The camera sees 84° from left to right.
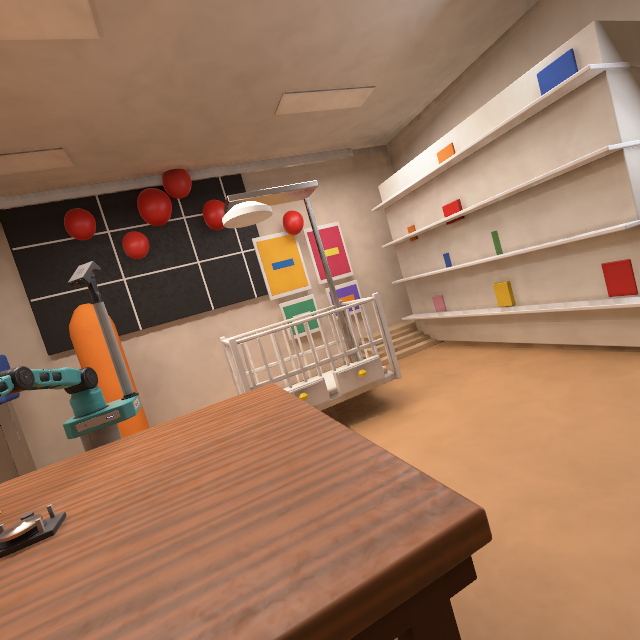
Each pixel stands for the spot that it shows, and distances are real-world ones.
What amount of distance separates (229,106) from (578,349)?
13.271ft

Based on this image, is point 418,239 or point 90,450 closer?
point 90,450

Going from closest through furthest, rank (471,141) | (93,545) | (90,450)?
(93,545) → (90,450) → (471,141)

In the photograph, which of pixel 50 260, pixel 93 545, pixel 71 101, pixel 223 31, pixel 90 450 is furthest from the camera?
pixel 50 260

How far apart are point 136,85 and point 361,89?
227.7 centimetres

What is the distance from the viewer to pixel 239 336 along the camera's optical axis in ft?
11.242

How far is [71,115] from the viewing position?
9.749ft

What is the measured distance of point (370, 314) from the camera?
5.633 meters

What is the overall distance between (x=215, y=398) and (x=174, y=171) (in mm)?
2976

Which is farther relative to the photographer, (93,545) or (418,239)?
(418,239)

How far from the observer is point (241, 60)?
2.915 metres

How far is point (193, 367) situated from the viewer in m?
4.677

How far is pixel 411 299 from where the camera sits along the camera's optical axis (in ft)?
17.207

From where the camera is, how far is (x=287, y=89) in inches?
137.65

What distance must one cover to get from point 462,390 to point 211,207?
3.657 m

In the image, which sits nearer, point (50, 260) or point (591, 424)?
point (591, 424)

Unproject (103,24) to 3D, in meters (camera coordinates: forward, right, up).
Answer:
(2.243, -1.377, 1.879)

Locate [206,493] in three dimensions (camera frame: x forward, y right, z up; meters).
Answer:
(0.875, -0.282, -0.431)

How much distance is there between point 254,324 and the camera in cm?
497.9

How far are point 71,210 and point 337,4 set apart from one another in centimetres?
350.0

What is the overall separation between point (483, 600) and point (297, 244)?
4.512 metres

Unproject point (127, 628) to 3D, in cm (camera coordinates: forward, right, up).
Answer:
(52.4, -28.6, -45.8)

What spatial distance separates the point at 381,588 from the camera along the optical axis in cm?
48.5
